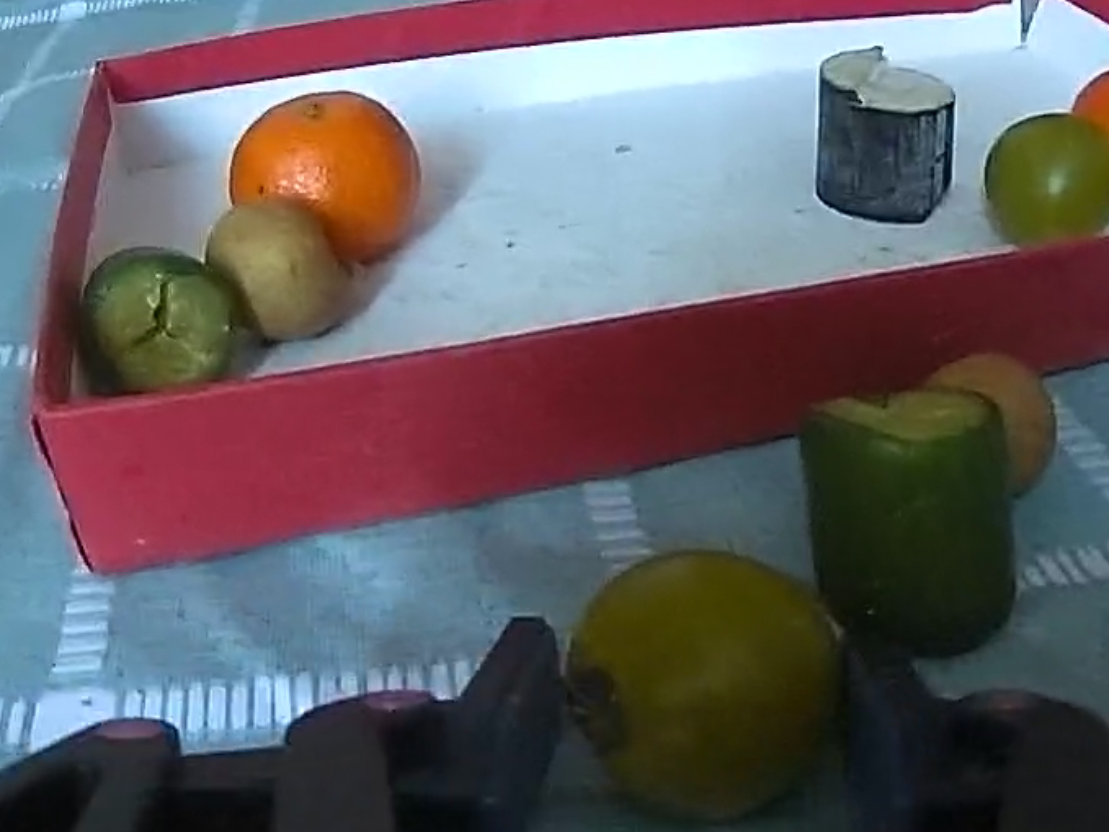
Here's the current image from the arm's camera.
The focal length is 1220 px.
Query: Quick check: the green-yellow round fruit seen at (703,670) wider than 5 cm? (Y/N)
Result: N
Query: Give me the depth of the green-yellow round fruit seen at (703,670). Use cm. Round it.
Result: 13 cm
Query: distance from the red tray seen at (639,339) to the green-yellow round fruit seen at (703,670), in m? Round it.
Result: 0.07 m
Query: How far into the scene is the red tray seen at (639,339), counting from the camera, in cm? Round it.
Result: 19 cm
